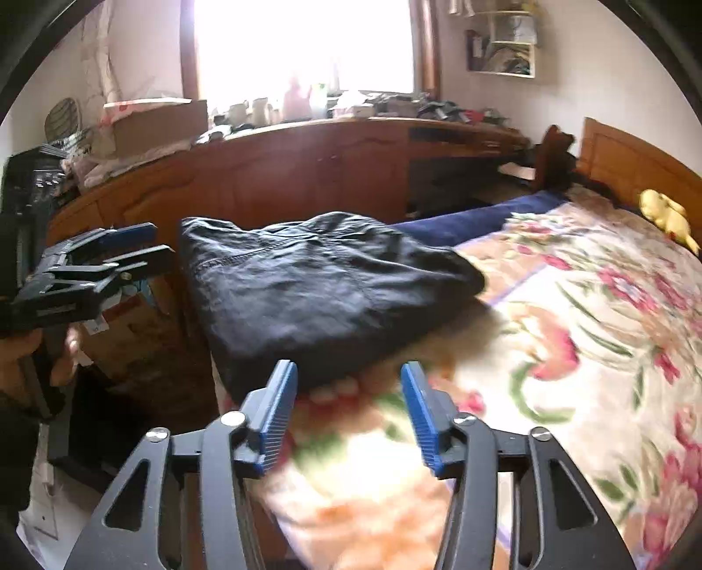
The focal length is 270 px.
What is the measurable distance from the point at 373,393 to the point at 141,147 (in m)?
0.888

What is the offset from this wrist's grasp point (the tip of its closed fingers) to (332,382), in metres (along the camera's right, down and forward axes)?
(-0.018, 0.044, 0.123)

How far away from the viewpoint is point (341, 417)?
8.65 inches

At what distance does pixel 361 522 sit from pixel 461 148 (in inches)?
61.18

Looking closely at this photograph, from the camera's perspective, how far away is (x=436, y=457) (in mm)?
65

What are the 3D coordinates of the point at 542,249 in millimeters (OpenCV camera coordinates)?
(437, -113, 488)

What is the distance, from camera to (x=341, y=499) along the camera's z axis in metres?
0.156

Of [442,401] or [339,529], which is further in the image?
[339,529]

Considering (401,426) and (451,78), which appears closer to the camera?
(401,426)

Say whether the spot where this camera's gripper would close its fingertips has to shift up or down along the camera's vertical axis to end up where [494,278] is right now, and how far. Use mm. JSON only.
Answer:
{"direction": "up", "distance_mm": 71}

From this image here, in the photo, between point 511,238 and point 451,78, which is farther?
point 451,78

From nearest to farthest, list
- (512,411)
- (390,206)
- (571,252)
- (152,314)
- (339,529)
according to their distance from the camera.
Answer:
(339,529) → (512,411) → (571,252) → (152,314) → (390,206)

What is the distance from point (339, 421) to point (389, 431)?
0.144 ft

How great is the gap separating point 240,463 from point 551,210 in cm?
102.6

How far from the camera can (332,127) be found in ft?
2.694

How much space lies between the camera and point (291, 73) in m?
0.924

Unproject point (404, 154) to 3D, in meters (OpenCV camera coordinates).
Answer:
(0.241, -0.642, 1.052)

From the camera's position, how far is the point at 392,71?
4.028 feet

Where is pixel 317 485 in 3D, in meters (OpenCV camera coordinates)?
(-0.024, 0.139, 0.166)

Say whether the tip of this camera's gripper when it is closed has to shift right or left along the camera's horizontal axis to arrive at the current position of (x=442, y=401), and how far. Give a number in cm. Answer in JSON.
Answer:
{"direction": "right", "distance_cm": 3.0}

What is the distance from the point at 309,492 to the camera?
16.0 cm

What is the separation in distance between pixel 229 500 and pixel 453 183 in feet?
4.912

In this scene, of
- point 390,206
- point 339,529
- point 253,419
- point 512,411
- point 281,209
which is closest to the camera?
point 253,419

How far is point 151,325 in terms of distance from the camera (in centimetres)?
62.0

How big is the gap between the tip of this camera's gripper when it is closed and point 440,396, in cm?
5.3

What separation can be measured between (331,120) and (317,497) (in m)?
1.032

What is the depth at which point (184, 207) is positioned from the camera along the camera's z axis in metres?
0.713
